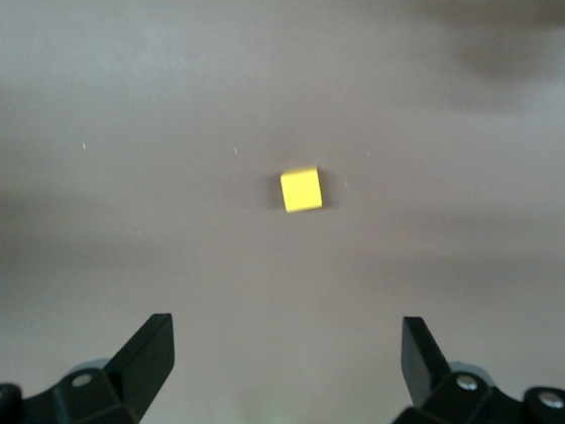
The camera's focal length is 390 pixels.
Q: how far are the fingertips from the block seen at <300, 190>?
36 centimeters.
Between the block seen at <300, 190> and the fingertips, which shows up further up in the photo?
The block seen at <300, 190>.
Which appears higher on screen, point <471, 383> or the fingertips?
The fingertips.
